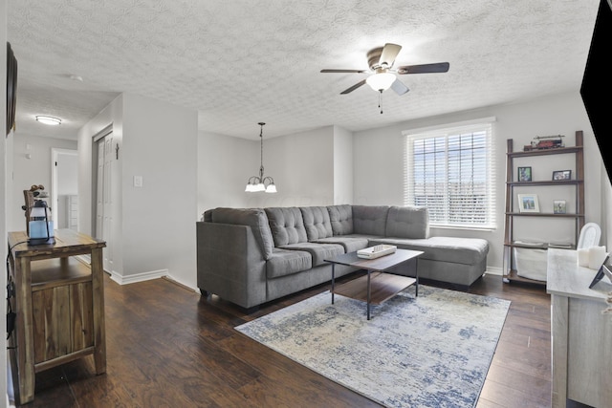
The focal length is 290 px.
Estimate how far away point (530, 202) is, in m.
3.736
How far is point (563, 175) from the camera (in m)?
3.533
